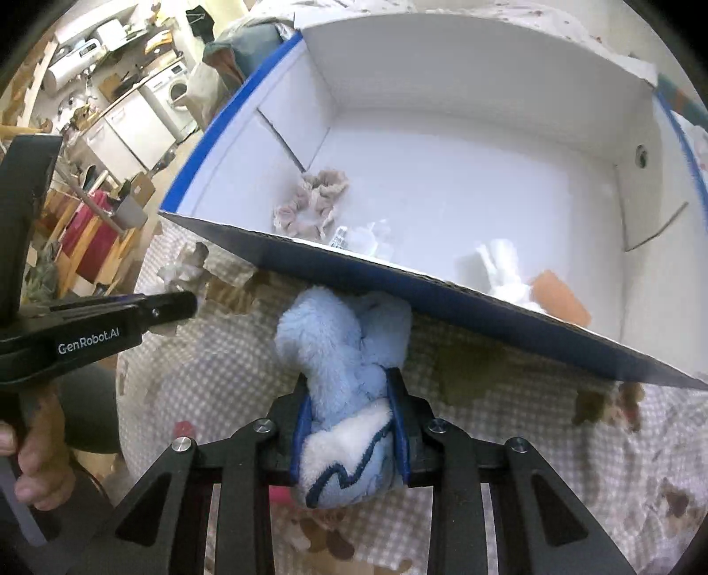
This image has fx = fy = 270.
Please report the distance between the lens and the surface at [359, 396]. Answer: 3.9 inches
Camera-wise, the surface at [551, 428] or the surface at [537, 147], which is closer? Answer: the surface at [551, 428]
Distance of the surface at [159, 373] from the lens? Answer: 7.3 inches
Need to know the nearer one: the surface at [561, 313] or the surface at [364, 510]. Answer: the surface at [364, 510]
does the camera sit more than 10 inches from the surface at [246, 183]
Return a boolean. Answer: false
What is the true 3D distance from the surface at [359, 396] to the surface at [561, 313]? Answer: 6.3 inches
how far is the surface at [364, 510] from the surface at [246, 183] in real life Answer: 9.7 inches
